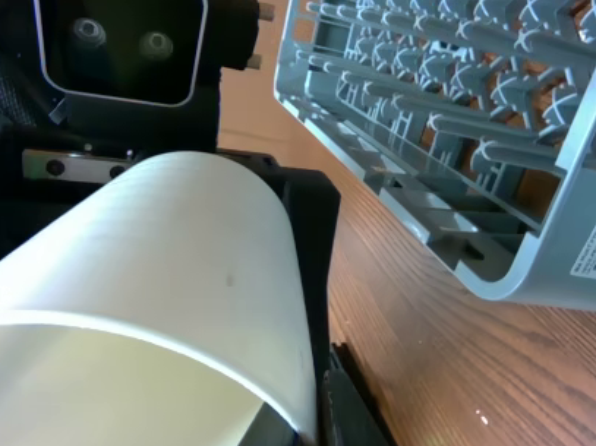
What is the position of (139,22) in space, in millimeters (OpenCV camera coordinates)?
(-45, -57, 135)

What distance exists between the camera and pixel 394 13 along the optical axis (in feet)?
1.445

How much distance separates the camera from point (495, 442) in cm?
33.8

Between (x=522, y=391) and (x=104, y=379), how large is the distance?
0.966 ft

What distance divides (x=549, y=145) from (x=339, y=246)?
0.365 metres

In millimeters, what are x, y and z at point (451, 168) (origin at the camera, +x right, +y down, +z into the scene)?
(128, -45, 390)

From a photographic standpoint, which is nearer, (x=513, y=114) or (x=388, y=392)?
(x=513, y=114)

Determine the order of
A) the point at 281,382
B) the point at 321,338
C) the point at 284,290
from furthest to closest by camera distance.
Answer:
the point at 321,338 → the point at 284,290 → the point at 281,382

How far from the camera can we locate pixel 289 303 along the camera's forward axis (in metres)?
0.093

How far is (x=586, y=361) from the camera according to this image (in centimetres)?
27.5

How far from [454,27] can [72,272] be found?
1.271 ft

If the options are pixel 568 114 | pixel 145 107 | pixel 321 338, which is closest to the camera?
pixel 321 338

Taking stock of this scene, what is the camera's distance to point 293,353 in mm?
78

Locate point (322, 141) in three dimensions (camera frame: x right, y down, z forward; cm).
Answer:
(2.3, -7.4, 42.9)

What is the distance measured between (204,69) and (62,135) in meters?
0.055

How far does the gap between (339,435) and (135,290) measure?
36 mm

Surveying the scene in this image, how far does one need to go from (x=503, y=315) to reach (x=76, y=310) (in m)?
0.335

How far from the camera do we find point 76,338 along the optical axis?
0.114m

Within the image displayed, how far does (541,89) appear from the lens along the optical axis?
1.005ft

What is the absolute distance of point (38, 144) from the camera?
6.31 inches

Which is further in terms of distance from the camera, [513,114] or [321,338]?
[513,114]

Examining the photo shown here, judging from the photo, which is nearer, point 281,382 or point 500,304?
point 281,382

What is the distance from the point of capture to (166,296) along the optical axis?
0.235 feet
